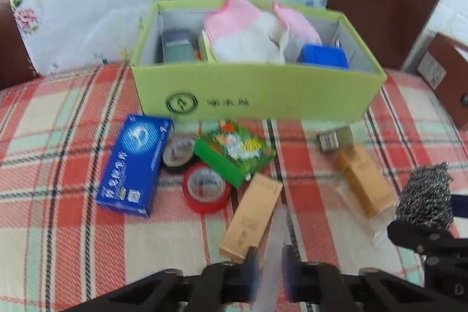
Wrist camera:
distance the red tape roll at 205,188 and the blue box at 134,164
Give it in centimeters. 7.8 cm
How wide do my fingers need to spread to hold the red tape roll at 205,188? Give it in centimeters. 5.0 cm
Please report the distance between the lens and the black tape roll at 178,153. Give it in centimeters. 25.3 cm
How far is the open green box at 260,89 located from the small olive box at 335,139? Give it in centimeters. 9.8 cm
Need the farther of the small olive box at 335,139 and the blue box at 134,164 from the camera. the small olive box
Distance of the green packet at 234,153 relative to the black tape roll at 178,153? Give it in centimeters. 5.8 cm
